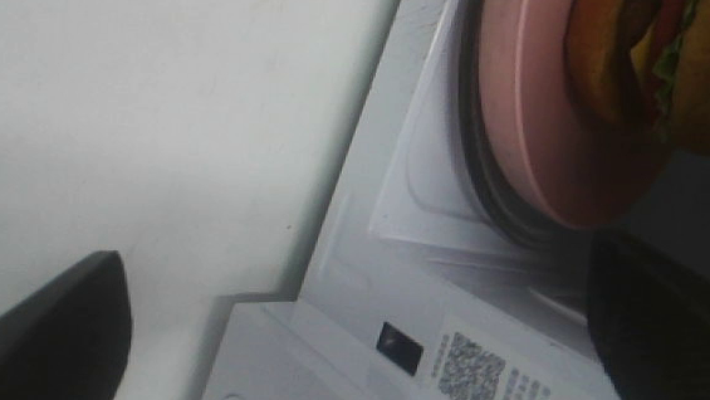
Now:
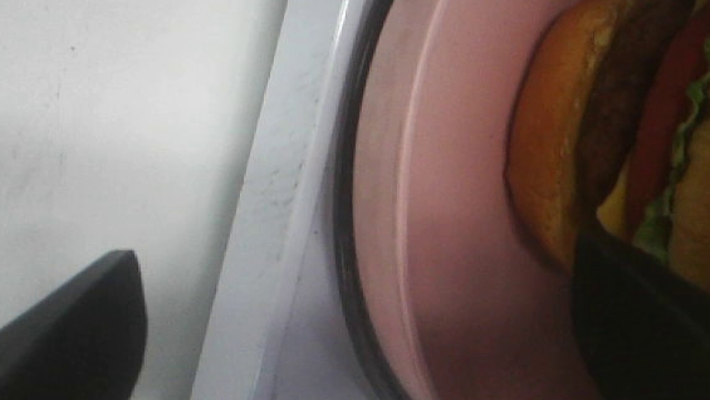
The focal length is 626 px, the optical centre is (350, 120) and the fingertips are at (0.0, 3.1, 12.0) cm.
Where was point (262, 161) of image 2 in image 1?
[412, 1]
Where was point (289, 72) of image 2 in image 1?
out of view
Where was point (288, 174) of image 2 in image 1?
[432, 8]
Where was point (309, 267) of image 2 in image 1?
[440, 73]
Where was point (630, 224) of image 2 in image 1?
[651, 61]
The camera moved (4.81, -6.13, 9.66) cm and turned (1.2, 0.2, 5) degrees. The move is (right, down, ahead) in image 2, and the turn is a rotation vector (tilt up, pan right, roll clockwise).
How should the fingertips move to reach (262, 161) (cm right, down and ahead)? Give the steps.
Same point in image 1: (412, 1)
Lens distortion: small
Corrected for the turn = (412, 1) rotated by (-1.2, -0.2, -5) degrees = (400, 10)
Disparity in y = 10 − 161 = -151 px
Pixels from centre = 10 − 120 = -110 px
Depth = (focal length × move down − pixels from centre × move ahead) ÷ disparity = (626 × (-6.13) − (-110) × 9.66) ÷ (-151) = (-3837.38 − (-1062.6)) ÷ (-151) = -2774.78 ÷ (-151) = 18.4 cm
Right of the camera = (x − centre x) × depth ÷ focal length = (262 − 350) × 18.4 ÷ 626 = -2.6 cm
Down from the camera = (y − centre y) × depth ÷ focal length = (161 − 120) × 18.4 ÷ 626 = 1.2 cm
From the fingertips = (right, down, depth) − fingertips = (-2.6, 1.2, 18.4) − (0.0, 3.1, 12.0) = (-2.6, -1.9, 6.4) cm
Would the fingertips close on that exact spot? no
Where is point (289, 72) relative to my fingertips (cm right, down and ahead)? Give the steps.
Same point in image 1: out of view, so can't triangulate
Estimated depth ≈ 18.2 cm
Right of the camera = (x − centre x) × depth ÷ focal length = (289 − 350) × 18.2 ÷ 626 = -1.8 cm
Down from the camera = (y − centre y) × depth ÷ focal length = (72 − 120) × 18.2 ÷ 626 = -1.4 cm
From the fingertips = (right, down, depth) − fingertips = (-1.8, -1.4, 18.2) − (0.0, 3.1, 12.0) = (-1.8, -4.5, 6.2) cm
Would the fingertips close on that exact spot? no
